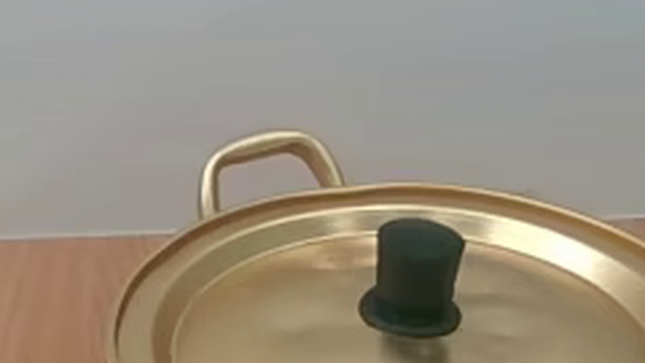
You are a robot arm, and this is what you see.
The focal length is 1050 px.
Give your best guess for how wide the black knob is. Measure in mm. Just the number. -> 20
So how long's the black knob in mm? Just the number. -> 31
